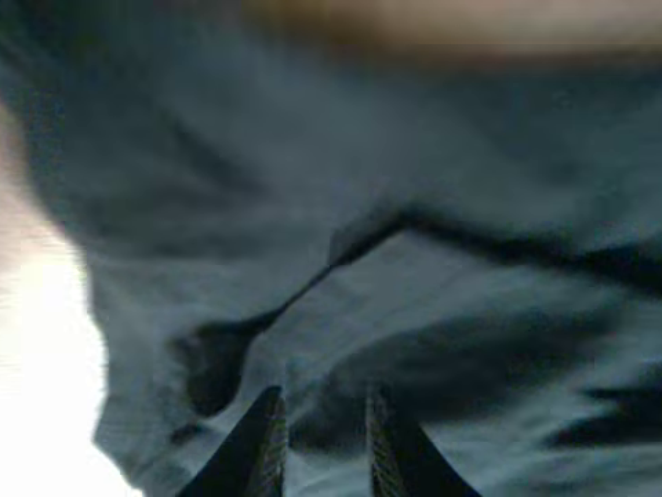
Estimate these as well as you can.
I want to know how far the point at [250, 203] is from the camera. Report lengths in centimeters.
approximately 13.7 centimeters
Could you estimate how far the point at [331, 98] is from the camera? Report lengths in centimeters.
approximately 11.9 centimeters
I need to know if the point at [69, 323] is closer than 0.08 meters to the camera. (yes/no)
no
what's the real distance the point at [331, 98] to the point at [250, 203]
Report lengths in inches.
approximately 1.6 inches
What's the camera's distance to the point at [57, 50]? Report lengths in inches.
approximately 4.4 inches
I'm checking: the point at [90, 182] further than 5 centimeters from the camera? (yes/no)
yes
